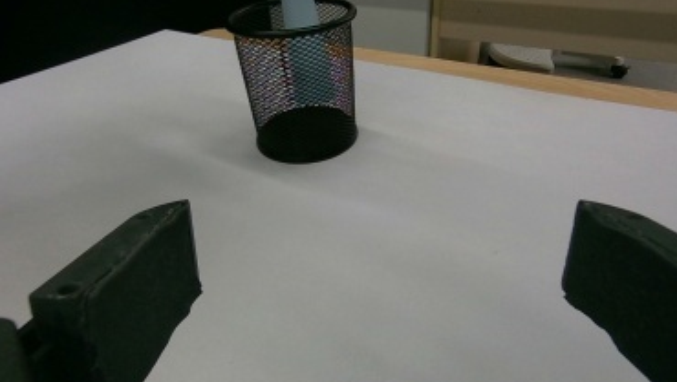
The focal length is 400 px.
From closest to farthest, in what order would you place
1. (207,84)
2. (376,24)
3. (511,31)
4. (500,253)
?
(500,253) < (207,84) < (511,31) < (376,24)

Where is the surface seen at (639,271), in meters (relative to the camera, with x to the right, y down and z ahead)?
(0.057, 0.015, 0.074)

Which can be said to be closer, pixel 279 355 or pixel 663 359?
pixel 663 359

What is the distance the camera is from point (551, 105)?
0.34 meters

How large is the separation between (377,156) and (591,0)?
1.23 metres

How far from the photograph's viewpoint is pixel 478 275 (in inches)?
7.98

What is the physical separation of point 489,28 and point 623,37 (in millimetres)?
393

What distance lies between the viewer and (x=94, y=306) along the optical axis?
5.7cm

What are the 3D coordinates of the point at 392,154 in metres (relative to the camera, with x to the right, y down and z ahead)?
(0.041, -0.028, 0.300)

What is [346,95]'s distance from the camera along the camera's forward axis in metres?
0.29

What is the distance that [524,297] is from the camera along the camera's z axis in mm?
190

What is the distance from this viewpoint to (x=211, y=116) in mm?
374

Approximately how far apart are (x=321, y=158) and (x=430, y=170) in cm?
8.1

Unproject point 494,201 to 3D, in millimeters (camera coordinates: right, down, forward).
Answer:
(97, 7, 246)

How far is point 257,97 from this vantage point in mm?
281

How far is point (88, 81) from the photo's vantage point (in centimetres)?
47.5

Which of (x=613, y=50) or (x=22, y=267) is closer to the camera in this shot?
(x=22, y=267)

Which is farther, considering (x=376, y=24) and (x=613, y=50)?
(x=376, y=24)

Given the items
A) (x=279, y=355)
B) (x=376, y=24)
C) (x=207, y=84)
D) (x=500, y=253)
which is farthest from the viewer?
(x=376, y=24)

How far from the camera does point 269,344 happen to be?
181mm

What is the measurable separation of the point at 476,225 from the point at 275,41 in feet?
0.54

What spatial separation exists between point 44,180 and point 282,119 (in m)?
0.19

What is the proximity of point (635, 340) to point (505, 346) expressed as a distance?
0.10 m
